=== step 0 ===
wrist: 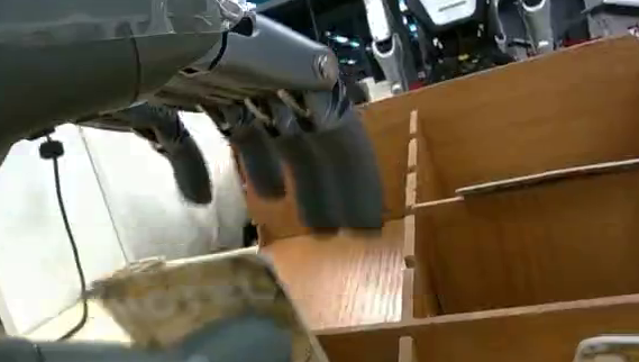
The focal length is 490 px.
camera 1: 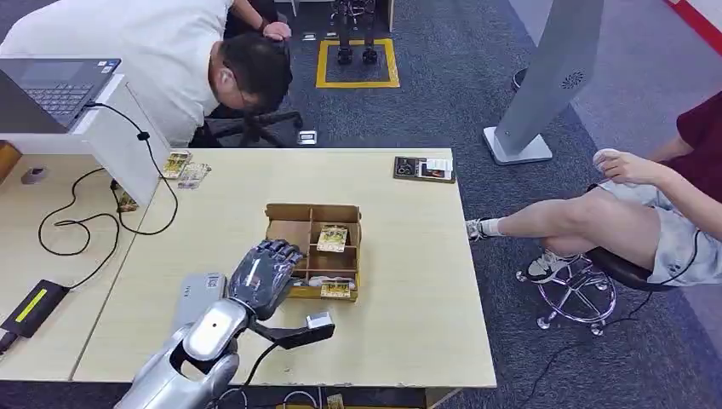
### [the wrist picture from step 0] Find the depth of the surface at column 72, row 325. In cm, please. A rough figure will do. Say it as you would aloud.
Fifty centimetres

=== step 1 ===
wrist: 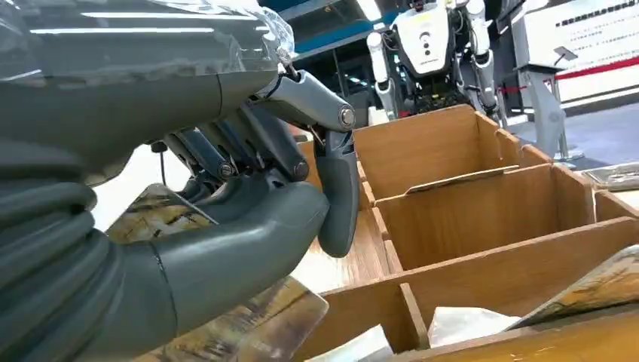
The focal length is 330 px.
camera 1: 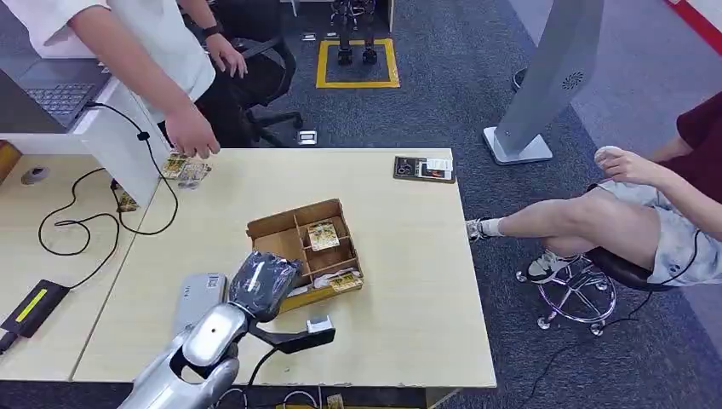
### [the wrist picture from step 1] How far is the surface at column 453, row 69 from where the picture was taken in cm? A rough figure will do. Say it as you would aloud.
One hundred seventy centimetres

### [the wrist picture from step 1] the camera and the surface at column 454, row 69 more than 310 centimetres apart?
No

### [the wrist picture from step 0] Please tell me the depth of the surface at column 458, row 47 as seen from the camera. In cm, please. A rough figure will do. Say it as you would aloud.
One hundred eighty-three centimetres

